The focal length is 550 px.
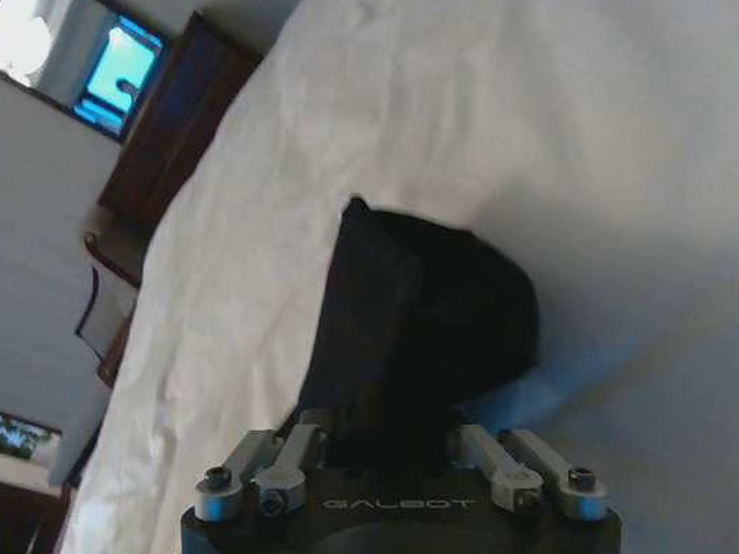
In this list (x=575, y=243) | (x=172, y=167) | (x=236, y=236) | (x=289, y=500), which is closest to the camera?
(x=289, y=500)

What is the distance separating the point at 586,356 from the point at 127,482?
0.547m

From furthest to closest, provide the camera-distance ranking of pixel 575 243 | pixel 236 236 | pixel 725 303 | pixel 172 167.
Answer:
pixel 172 167 > pixel 236 236 > pixel 575 243 > pixel 725 303

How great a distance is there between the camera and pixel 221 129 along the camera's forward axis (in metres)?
1.379

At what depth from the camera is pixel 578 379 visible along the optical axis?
0.194m

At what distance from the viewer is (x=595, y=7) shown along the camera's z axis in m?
0.268

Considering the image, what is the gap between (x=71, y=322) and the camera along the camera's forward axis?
377.2 cm

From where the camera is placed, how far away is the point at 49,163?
3275 millimetres

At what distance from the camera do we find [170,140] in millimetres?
2910

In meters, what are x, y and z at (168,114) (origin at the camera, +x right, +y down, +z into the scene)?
(-1.051, -0.850, 2.845)

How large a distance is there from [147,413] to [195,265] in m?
0.278

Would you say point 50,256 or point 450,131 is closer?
point 450,131

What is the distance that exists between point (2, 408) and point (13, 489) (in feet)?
3.200

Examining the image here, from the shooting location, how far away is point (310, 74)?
712 mm

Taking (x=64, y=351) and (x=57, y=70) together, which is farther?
(x=64, y=351)

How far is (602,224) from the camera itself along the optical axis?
0.211m

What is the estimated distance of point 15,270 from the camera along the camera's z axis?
3.522 m

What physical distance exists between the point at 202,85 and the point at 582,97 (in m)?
2.890

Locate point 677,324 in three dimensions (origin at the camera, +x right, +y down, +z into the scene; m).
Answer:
(0.097, 0.015, 0.174)

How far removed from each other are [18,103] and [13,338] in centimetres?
164.1

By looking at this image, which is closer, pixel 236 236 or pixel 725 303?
pixel 725 303

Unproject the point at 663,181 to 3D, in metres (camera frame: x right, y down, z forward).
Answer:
(0.105, -0.034, 0.198)

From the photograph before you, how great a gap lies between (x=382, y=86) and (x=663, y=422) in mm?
407
